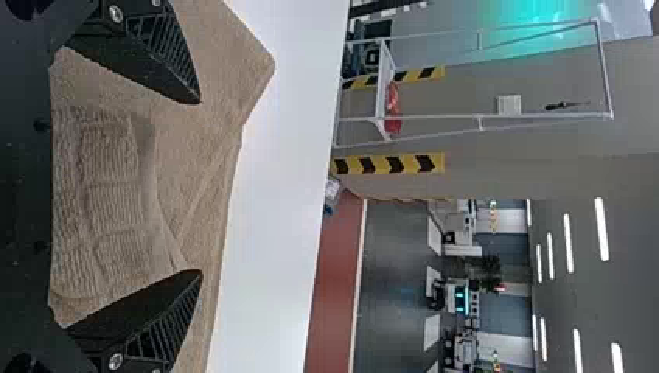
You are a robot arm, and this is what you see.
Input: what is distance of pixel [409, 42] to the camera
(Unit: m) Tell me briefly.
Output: Maybe 2.38 meters.
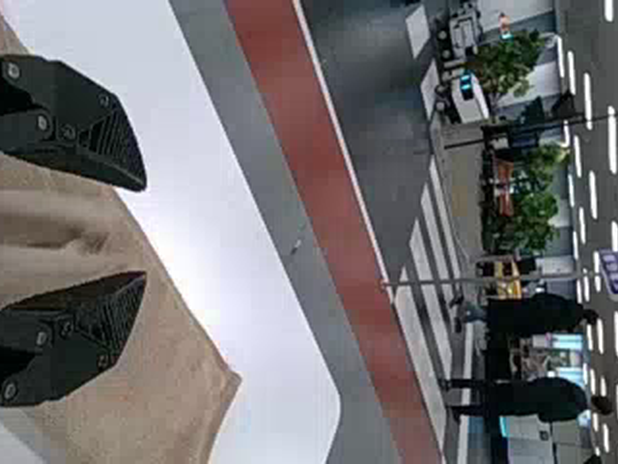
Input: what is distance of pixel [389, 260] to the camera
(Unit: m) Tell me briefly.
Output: Maybe 3.95 meters.
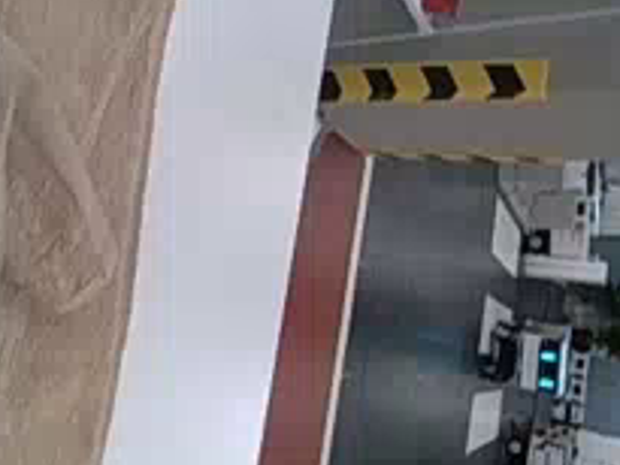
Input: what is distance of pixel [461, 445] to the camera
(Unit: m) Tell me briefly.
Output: Maybe 6.03 meters.
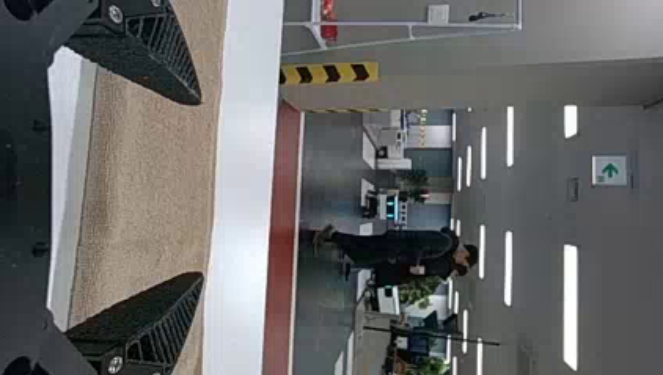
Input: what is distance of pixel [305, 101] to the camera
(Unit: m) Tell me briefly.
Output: Maybe 2.76 meters.
